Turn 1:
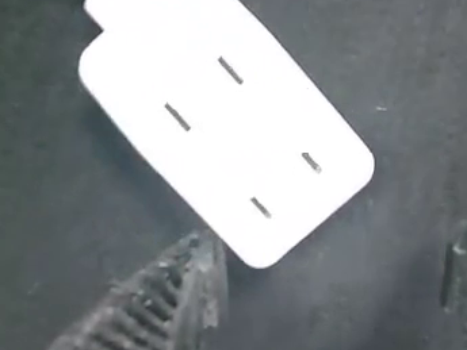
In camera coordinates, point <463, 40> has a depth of 12.3 cm.
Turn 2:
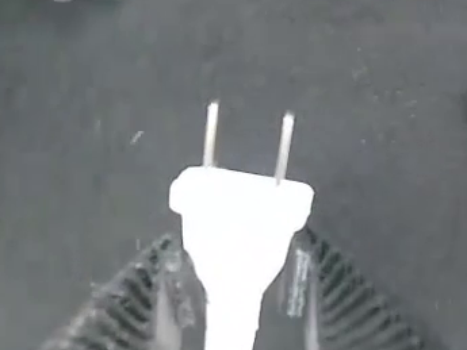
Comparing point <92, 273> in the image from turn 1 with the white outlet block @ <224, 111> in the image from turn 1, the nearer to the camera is the white outlet block @ <224, 111> in the image from turn 1.
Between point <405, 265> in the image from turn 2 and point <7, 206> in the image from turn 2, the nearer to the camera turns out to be point <7, 206> in the image from turn 2.
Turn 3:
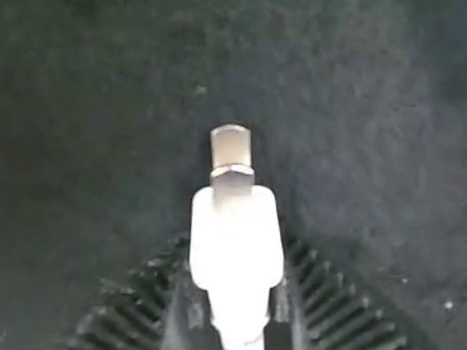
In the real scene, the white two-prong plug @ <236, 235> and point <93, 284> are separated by 3.9 cm, point to point.
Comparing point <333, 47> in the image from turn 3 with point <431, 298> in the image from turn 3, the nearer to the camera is point <333, 47> in the image from turn 3.
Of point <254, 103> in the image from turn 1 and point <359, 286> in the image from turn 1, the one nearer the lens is point <254, 103> in the image from turn 1.
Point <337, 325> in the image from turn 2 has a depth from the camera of 9.7 cm.
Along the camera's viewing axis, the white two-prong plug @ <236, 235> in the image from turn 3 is 10.6 cm out.
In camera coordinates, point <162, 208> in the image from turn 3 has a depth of 11.9 cm.
